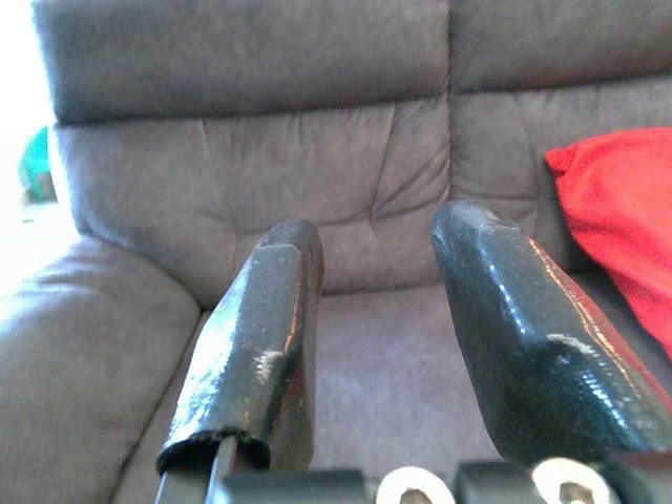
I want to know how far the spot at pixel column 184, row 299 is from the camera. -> That's 0.66 meters.
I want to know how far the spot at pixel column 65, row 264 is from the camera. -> That's 0.61 meters.
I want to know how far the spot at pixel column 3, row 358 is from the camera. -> That's 0.43 meters.
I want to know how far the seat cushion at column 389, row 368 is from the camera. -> That's 0.51 meters.
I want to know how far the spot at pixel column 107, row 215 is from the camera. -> That's 0.65 meters.
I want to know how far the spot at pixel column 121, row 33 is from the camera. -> That's 0.61 meters.
